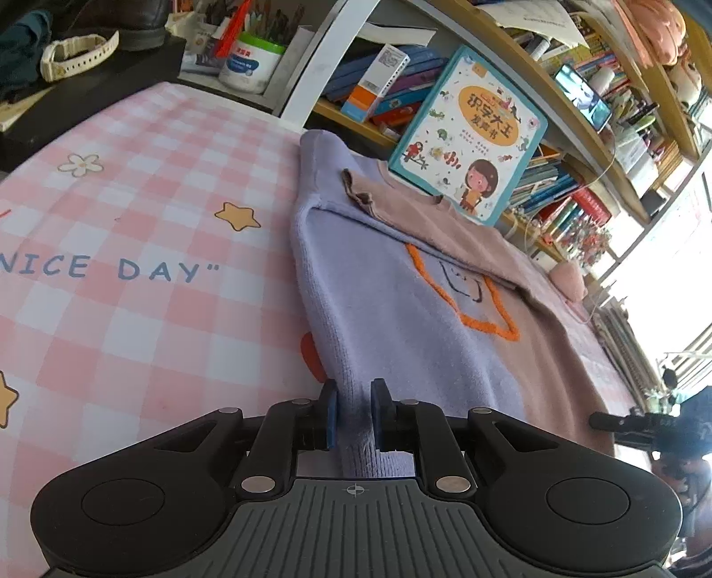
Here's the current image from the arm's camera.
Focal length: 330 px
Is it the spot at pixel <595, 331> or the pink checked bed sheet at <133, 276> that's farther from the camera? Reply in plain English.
The spot at pixel <595, 331> is farther.
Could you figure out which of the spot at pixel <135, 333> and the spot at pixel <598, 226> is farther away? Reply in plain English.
the spot at pixel <598, 226>
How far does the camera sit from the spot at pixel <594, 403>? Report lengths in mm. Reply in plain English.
Somewhere near 286 millimetres.
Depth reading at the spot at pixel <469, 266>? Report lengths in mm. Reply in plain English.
Maybe 366 millimetres.
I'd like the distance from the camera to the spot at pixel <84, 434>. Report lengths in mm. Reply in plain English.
Somewhere near 90 millimetres.
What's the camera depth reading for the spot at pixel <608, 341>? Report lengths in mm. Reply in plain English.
I'd estimate 607 millimetres.
